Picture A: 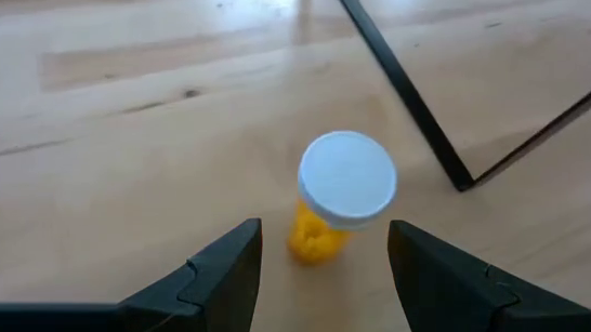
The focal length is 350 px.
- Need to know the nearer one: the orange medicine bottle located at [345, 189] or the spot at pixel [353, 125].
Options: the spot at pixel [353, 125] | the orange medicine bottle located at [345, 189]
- the orange medicine bottle located at [345, 189]
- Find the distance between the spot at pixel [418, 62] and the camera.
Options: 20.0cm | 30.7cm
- 20.0cm
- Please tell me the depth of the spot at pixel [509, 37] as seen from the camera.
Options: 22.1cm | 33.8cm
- 22.1cm
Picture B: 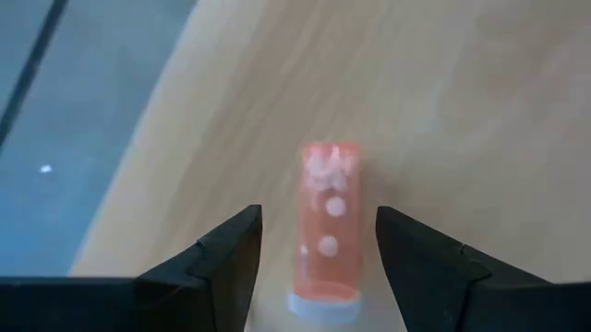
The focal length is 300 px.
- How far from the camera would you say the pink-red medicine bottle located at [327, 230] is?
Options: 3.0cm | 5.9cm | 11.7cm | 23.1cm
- 11.7cm
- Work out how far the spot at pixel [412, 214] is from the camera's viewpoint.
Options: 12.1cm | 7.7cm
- 12.1cm
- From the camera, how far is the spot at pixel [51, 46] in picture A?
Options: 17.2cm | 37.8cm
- 17.2cm
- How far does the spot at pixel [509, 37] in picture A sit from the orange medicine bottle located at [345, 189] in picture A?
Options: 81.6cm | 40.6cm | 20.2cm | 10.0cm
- 20.2cm
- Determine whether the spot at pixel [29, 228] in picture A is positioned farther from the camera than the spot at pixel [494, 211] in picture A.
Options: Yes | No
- No
